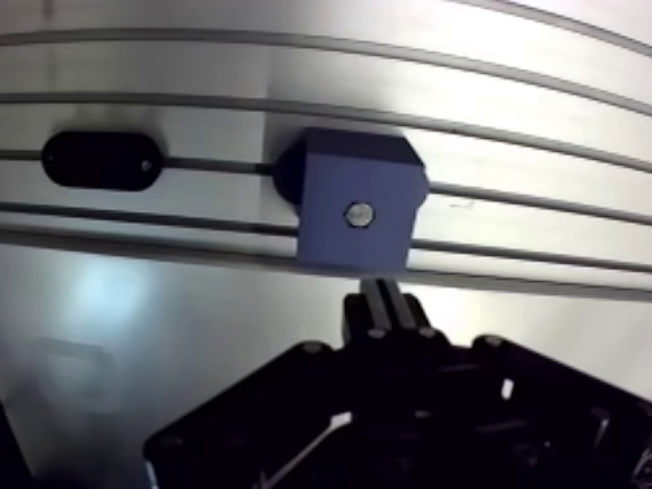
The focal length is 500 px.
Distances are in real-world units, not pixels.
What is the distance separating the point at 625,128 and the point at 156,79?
381 millimetres

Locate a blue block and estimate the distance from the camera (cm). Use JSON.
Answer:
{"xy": [327, 238], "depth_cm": 32.5}

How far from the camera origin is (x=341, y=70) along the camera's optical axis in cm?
34.2

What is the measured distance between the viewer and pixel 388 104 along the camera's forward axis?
354 mm

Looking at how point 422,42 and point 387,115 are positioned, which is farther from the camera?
point 387,115

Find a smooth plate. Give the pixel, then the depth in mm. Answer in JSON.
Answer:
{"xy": [172, 325], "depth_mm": 426}

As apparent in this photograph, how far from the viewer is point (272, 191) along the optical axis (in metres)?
0.384

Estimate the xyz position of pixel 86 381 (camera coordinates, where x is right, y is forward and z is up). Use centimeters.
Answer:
(-24.4, 45.7, -14.2)

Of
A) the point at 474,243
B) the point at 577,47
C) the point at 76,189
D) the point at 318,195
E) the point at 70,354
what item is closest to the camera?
the point at 318,195

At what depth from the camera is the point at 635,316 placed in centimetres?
43.7

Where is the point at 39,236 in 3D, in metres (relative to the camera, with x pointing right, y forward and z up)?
(-0.254, 0.394, 0.008)

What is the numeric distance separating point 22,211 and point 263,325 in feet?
0.793

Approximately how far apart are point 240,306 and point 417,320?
0.287m

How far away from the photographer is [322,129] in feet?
1.163

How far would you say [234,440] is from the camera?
0.096 metres

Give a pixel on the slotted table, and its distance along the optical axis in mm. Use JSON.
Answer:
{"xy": [547, 195], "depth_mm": 389}

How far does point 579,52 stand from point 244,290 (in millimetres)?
337

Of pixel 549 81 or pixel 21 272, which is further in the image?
pixel 21 272

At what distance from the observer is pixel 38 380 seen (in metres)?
0.458

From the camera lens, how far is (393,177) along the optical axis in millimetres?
308
